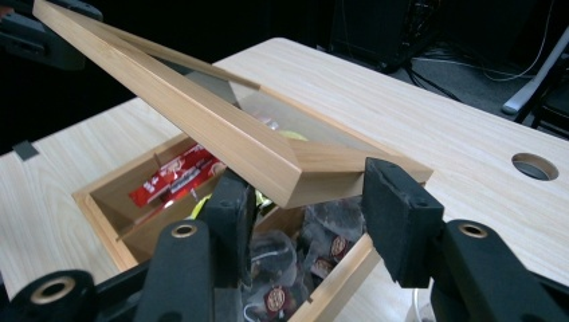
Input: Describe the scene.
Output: A black gripper reaches over a pale wooden table toward a wooden box with its lid partly raised. Inside the box are compartments holding red packets and clear-wrapped items with dark red labels. Behind the table, the area is dark, with some cables on the floor.
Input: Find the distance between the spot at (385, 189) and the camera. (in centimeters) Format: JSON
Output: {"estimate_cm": 7.9}
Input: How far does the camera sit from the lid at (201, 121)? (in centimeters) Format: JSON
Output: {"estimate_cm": 9.6}
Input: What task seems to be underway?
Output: Opening or closing a wooden box
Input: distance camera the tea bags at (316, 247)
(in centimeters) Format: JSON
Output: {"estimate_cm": 25.6}
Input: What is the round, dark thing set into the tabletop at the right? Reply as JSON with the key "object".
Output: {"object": "cable hole"}
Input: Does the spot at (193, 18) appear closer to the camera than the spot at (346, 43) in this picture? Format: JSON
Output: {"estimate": true}
